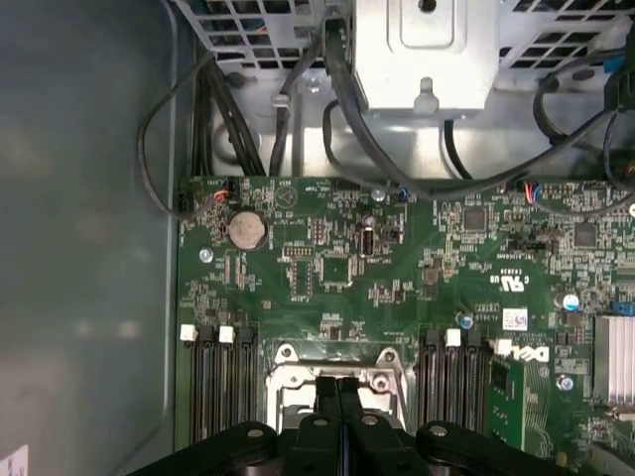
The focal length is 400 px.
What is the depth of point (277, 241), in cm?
21.7
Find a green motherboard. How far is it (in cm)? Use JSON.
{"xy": [397, 288], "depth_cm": 21.2}
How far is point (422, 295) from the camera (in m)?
0.211
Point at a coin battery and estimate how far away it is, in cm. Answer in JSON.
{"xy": [246, 231], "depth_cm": 21.2}
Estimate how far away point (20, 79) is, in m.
0.111
